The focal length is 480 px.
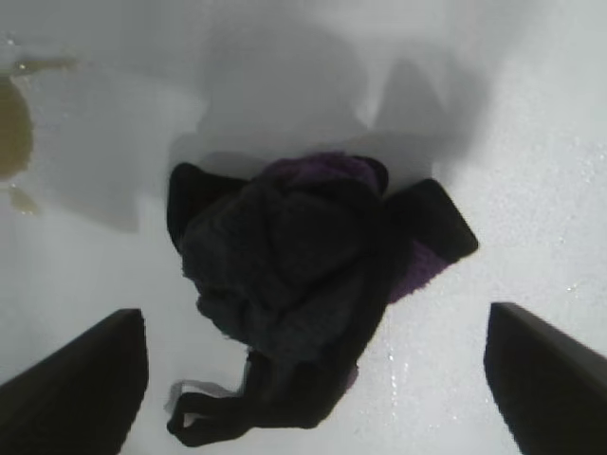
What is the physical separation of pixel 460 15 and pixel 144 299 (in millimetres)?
140

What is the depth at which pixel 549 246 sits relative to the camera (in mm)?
156

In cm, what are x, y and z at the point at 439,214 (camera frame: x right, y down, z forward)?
(3.6, 0.0, 13.0)

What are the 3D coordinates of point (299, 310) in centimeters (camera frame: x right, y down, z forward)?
(-0.2, 2.5, 12.8)

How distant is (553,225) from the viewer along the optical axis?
0.502 feet

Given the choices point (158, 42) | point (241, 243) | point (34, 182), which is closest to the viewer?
point (241, 243)

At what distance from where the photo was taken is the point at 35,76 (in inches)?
5.89

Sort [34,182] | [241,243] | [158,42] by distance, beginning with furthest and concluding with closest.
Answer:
[34,182]
[158,42]
[241,243]

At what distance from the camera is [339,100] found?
14.4cm

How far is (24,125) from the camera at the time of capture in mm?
156

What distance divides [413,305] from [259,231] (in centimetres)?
7.5

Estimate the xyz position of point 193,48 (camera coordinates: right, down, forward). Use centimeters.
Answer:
(-3.3, -4.9, 14.2)

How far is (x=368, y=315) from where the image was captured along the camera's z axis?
126 millimetres

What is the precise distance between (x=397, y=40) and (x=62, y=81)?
101mm

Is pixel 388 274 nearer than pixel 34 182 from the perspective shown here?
Yes

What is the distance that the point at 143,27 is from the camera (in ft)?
0.462

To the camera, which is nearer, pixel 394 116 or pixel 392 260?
pixel 392 260

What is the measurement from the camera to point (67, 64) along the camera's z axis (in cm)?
14.7

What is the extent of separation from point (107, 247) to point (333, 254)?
9.3 cm

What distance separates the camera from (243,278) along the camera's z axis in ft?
0.410

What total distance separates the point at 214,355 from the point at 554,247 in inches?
4.95

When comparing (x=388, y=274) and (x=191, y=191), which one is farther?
(x=191, y=191)

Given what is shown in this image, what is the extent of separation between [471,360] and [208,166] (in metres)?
0.115
